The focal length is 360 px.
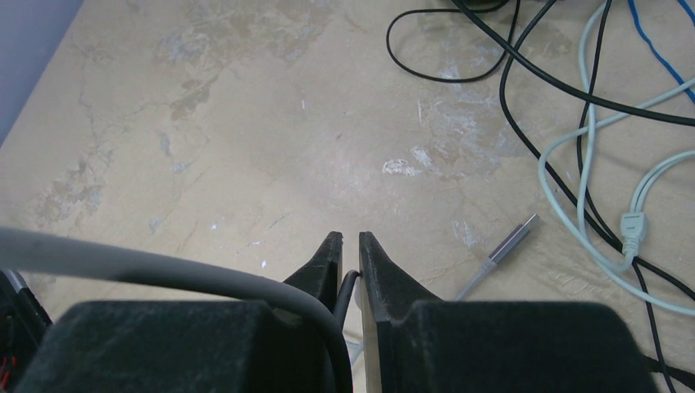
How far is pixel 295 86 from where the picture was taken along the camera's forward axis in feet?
1.153

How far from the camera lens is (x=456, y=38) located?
0.300m

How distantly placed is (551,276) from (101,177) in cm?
49.4

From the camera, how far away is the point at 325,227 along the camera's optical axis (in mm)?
316

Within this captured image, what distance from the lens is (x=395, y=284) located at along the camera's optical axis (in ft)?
0.290

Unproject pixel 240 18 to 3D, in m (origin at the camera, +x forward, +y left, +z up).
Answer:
(0.392, 0.126, 0.204)

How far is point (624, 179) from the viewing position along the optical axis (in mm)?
241

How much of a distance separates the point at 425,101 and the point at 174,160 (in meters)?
0.279

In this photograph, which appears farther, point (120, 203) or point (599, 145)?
point (120, 203)

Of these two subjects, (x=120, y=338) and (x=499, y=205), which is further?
(x=499, y=205)

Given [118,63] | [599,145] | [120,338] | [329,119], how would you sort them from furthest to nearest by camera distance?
1. [118,63]
2. [329,119]
3. [599,145]
4. [120,338]

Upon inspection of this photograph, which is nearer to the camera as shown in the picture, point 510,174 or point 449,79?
point 510,174

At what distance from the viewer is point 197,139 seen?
1.268ft

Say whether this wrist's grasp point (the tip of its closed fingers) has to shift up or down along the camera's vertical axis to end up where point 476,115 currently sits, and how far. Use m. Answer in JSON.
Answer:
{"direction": "up", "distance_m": 0.085}

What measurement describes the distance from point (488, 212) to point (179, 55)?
1.274 feet

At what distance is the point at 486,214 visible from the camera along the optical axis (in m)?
0.270

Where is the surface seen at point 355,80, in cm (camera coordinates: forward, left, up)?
(32.8, -0.1, 11.3)

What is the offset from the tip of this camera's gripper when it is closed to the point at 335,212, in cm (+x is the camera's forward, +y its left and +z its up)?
(16.5, 1.5, 0.6)

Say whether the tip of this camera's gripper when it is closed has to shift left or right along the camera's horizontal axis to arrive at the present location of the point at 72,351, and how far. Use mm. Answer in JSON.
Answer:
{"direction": "left", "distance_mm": 24}

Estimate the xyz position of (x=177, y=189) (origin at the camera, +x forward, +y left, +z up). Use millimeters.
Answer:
(386, 192, 14)

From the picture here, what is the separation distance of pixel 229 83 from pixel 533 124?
0.988 feet

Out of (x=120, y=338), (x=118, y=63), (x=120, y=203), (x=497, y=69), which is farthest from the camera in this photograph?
(x=118, y=63)

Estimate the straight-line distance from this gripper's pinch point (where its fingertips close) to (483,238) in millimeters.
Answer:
155

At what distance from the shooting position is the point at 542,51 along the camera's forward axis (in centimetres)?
27.3

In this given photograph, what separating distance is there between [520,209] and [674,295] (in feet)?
0.340

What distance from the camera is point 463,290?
0.877 feet

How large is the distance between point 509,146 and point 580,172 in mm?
51
